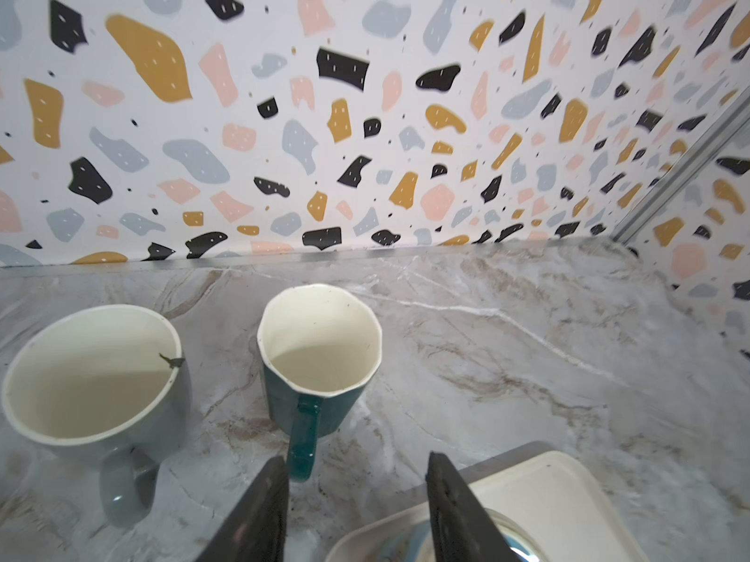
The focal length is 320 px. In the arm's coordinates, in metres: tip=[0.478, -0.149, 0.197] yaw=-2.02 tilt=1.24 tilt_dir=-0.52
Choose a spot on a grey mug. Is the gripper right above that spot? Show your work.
Grey mug: at (95, 375)
Going straight down, the gripper lands: below the image
Offset right in the image ≈ -0.154 m
Offset up in the image ≈ 0.086 m
Image right, in the arm's axes = (cos(yaw), sin(yaw)) = (cos(-2.02), sin(-2.02)) = (-0.434, -0.901)
Image up, in the arm's axes = (-sin(yaw), cos(yaw)) = (0.901, -0.434)
Move = offset right × image right + offset up × image up = -0.154 × (-0.434, -0.901) + 0.086 × (0.901, -0.434) = (0.144, 0.101) m
Goal = tip + move = (0.478, -0.149) + (0.144, 0.101) = (0.622, -0.048) m
Length of the move = √(0.144² + 0.101²) = 0.176 m
Lined up (within 0.02 m)? 0.176 ≥ 0.02, so no
